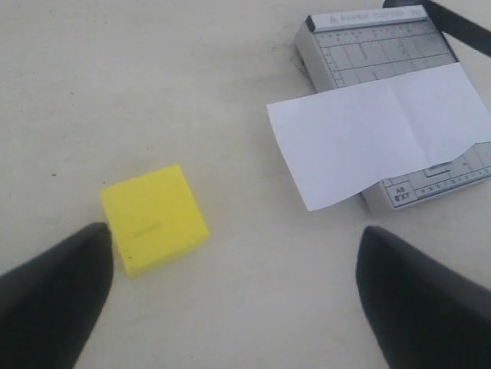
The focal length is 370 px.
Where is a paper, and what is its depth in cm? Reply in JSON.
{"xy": [347, 138], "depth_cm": 36.3}
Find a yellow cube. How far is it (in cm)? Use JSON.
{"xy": [157, 224], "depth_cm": 26.2}
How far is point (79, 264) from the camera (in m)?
0.10
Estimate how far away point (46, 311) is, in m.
0.08
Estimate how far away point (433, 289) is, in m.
0.08
